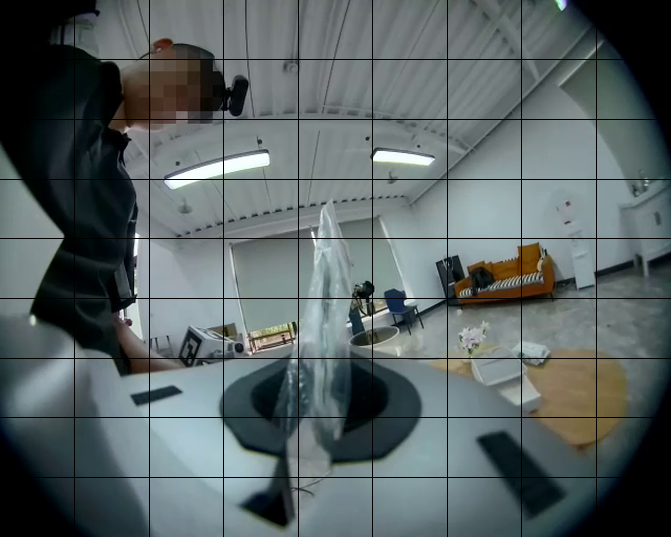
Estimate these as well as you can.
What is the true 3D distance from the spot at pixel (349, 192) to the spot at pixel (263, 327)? 3.22m.
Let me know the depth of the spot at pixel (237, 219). 2.85m.
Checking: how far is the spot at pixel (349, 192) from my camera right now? 3.13m.
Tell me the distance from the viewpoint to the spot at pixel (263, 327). 2.79m.
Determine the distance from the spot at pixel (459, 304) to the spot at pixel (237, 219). 4.91m.
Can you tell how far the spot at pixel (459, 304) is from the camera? 2.73m.
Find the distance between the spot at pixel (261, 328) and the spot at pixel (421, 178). 4.80m.
